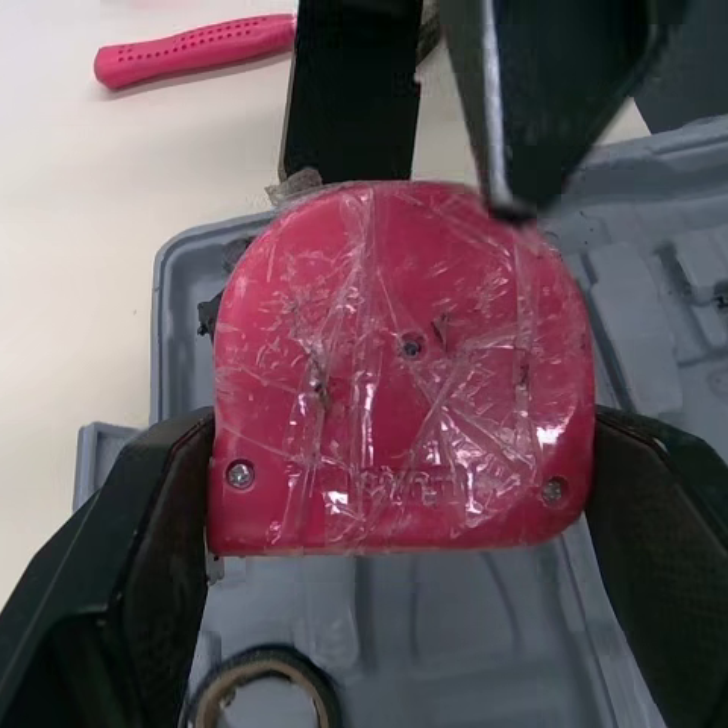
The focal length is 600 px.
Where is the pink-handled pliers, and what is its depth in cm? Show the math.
Pixel: (232, 41)
Opposite edges: (191, 30), (199, 70)
Apparent size = sqrt((199 - 191)^2 + (70 - 30)^2) = 41 px
Actual size ≈ 1.9 cm
Distance = focal length * actual size / apparent size = 600 * 1.9 / 41 = 27.8 cm
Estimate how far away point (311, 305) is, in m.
0.09
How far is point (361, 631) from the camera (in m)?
0.16
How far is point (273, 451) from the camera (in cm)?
8.7
